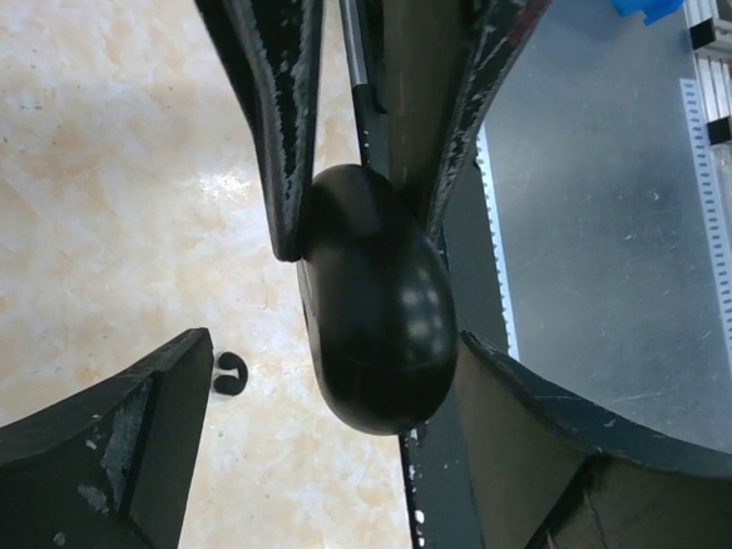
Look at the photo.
Question: Distance from camera: which is greater, pixel 469,203 or pixel 39,504?
Answer: pixel 469,203

Question: Please report how much more distance separates the camera from pixel 19,261 than from pixel 168,490. In millimetres, please.
Answer: 179

Question: Does the gap between the lens and pixel 104,537 exceed 200 mm? Write 1 for yes and 0 for no.
Answer: 0

Question: Ranking pixel 67,514 and pixel 63,31 by distance from the camera, which comes out farther?
Answer: pixel 63,31

Question: Distance between pixel 469,203 and pixel 63,31 please
In millimetres, please.
Answer: 325

